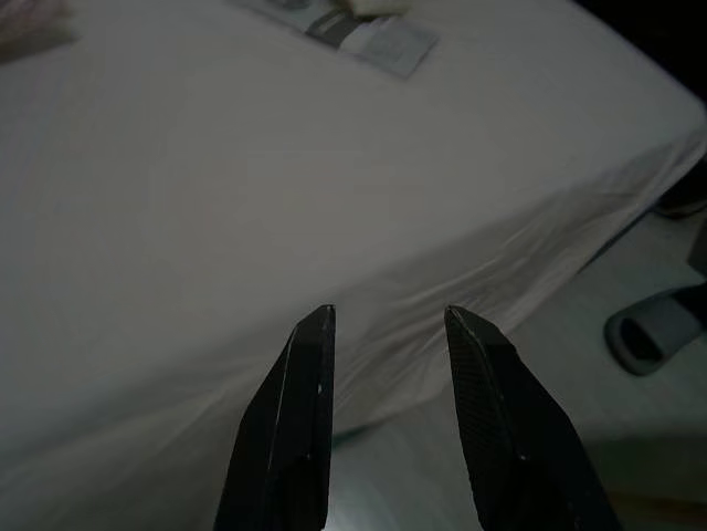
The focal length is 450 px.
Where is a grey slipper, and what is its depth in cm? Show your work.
Pixel: (652, 333)
Endpoints: (614, 355), (686, 309)
Size in the image = √((686 − 614)² + (355 − 309)²) = 85 px
True size ≈ 16.4 cm
Distance from the camera = focal length × true size / size in the image = 450 × 16.4 / 85 = 86.8 cm
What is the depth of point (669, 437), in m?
0.83
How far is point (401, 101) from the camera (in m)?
0.43
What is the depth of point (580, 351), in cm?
89.1
